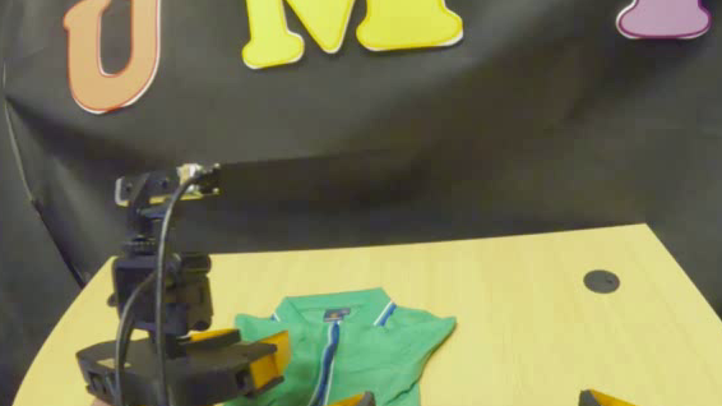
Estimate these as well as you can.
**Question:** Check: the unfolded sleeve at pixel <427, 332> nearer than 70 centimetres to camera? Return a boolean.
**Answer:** true

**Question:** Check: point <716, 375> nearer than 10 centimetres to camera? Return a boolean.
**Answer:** false

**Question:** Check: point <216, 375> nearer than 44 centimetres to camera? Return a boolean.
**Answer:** true

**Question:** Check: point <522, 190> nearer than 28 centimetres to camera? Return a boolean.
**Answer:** false

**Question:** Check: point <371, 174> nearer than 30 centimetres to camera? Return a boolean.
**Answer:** false

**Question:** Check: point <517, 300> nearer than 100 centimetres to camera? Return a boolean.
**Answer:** true

